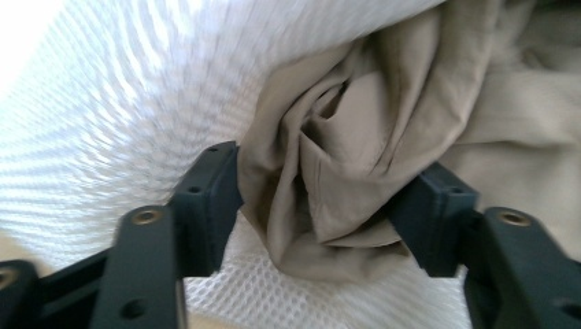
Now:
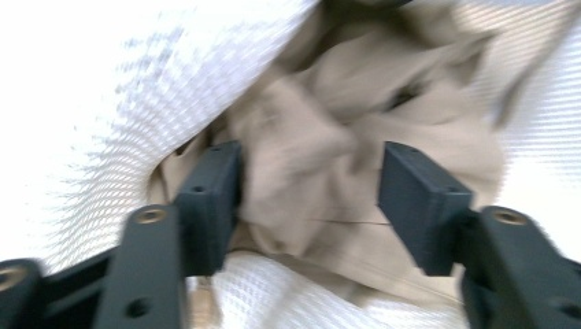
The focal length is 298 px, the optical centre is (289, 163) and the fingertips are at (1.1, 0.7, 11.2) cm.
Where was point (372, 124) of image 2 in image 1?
[512, 79]
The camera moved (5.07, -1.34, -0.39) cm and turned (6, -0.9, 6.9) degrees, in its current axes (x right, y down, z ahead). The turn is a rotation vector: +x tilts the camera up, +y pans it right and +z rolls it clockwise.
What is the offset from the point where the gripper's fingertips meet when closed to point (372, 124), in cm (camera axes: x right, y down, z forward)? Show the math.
Match in image 1: (512, 79)
Lens distortion: small
Without the rotation = (512, 79) rotated by (-6, 0.9, -6.9) degrees = (503, 85)
Disparity in x = 503 - 372 = 131 px
Pixels from centre = 503 - 289 = 214 px
Depth = (focal length * move right - pixels from centre * move ahead) / disparity = (298 * 5.07 - 214 * (-0.39)) / 131 = (1510.86 - (-83.46)) / 131 = 1594.32 / 131 = 12.2 cm
Right of the camera = (x - centre x) * depth / focal length = (372 - 289) * 12.2 / 298 = 3.4 cm
Down from the camera = (y - centre y) * depth / focal length = (124 - 163) * 12.2 / 298 = -1.6 cm
From the fingertips = (right, down, depth) - fingertips = (3.4, -1.6, 12.2) - (1.1, 0.7, 11.2) = (2.3, -2.3, 1.0) cm
Between the fingers? no
